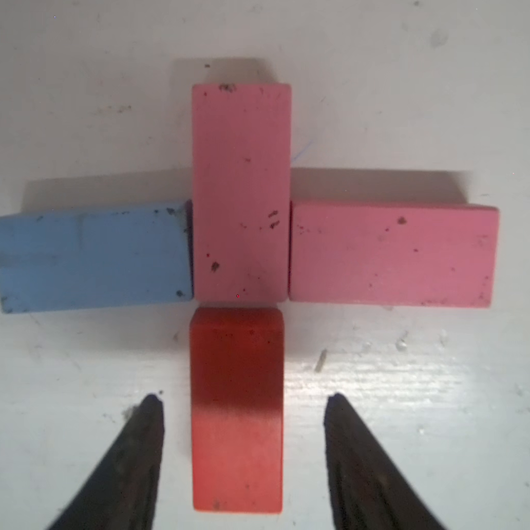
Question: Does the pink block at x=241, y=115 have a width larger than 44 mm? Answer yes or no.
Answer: No

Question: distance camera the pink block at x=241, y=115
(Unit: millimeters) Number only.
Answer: 97

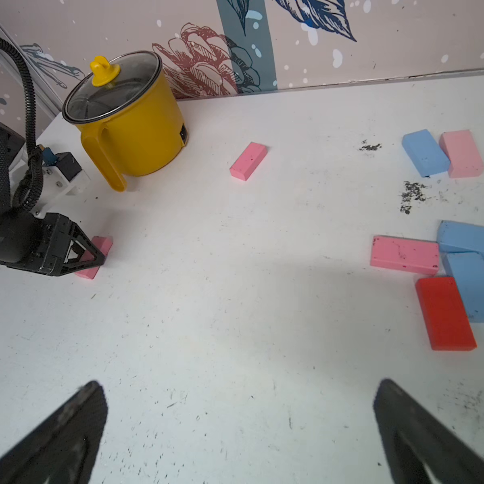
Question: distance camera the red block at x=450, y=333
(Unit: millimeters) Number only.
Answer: 238

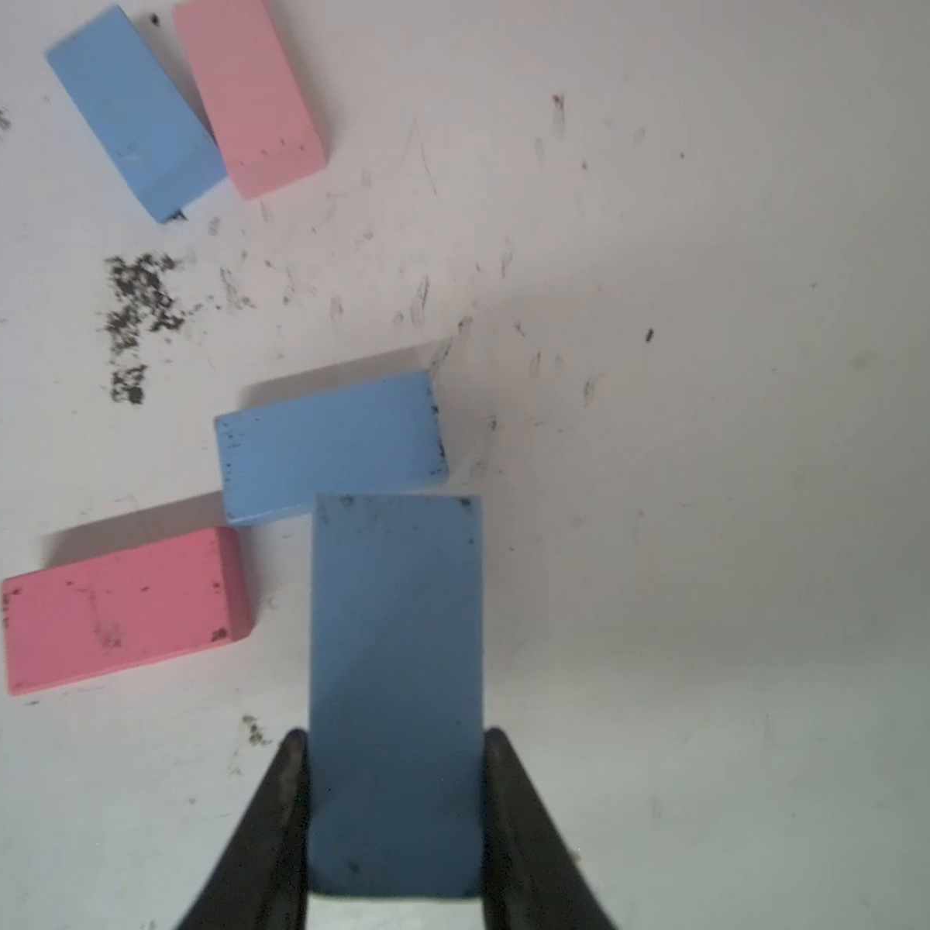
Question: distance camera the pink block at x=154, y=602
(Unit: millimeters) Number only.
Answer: 135

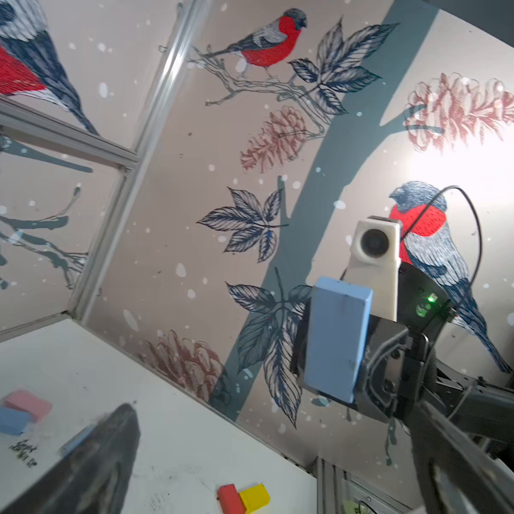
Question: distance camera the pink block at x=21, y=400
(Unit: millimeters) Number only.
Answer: 474

